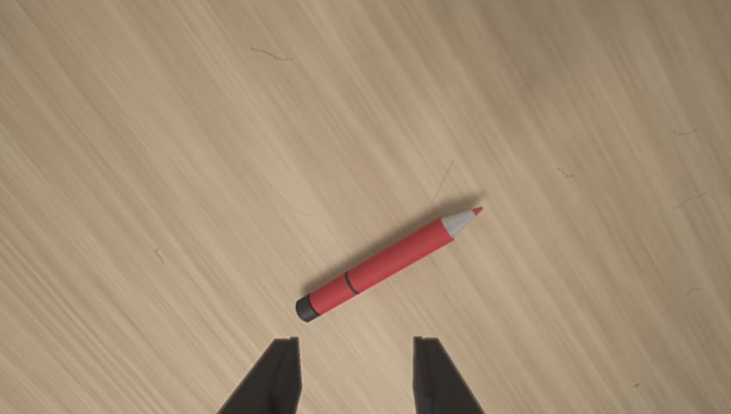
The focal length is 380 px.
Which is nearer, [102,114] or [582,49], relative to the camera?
[582,49]

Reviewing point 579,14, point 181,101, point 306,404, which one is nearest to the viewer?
point 579,14

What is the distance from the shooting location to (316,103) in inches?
5.69

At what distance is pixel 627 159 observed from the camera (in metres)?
0.14

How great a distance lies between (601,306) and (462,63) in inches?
4.33

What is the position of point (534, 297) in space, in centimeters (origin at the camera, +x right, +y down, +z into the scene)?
(6.8, 3.7, 15.6)

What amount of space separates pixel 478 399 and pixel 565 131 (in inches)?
4.75

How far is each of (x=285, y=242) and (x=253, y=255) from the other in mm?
16

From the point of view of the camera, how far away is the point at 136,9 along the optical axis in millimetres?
143

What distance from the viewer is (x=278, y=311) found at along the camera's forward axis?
0.17 meters

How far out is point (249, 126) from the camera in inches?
5.91

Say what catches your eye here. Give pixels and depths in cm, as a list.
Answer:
- pen (384, 264): 14.8 cm

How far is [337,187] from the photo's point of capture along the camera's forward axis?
153 mm

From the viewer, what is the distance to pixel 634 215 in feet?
0.47

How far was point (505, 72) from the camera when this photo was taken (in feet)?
0.44

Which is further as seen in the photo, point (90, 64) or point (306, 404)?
point (306, 404)

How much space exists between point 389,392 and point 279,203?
0.10 m

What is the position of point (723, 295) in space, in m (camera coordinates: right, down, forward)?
(0.136, 0.034, 0.147)
